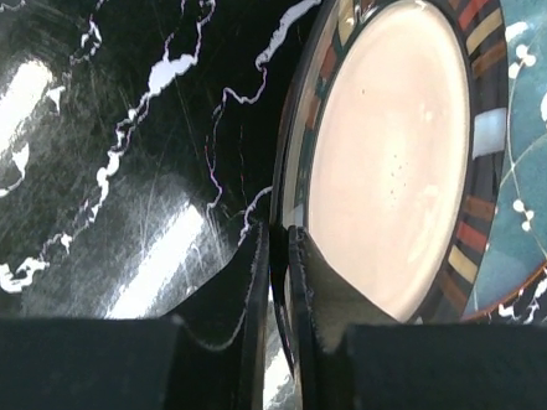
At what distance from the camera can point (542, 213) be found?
1.008ft

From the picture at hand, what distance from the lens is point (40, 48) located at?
0.725 feet

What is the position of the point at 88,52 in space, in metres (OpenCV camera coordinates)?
(-0.088, -0.072, 0.227)

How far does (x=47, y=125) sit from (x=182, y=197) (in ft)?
0.242

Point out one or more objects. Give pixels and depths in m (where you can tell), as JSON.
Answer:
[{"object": "dark plate", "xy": [386, 159]}, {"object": "blue plate", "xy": [542, 122], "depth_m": 0.292}]

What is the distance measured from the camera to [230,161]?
0.856 ft

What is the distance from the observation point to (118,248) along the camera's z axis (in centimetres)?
25.5

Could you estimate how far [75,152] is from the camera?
0.237 meters

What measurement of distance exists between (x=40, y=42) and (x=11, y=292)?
0.123m

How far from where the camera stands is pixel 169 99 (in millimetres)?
243

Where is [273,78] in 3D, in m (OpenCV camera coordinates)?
(0.000, -0.068, 0.256)

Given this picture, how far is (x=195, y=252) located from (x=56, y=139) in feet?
0.299

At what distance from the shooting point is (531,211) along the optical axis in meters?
0.308

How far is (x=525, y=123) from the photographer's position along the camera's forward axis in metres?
0.293

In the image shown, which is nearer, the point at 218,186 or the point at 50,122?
the point at 50,122

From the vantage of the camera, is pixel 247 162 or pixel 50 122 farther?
pixel 247 162

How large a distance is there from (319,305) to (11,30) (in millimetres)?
205
